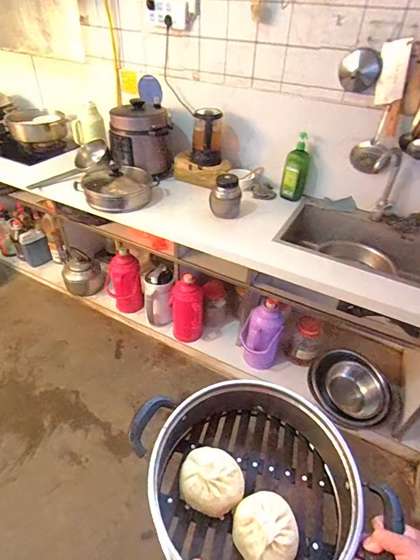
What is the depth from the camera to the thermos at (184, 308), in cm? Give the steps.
Opposite edges: (186, 273), (186, 343)
Physical span parallel to the image plane ≈ 33.8 cm
Span in the image = 343 - 273 = 70 px
Focal length ≈ 340 px
Depth = focal length * physical span / span in the image = 340 * 33.8 / 70 = 164.2 cm
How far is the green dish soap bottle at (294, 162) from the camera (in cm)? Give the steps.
Opposite edges: (303, 132), (289, 201)
Physical span parallel to the image plane ≈ 30.0 cm
Span in the image = sqrt((303 - 289)^2 + (201 - 132)^2) = 70 px
Depth = focal length * physical span / span in the image = 340 * 30.0 / 70 = 145.7 cm
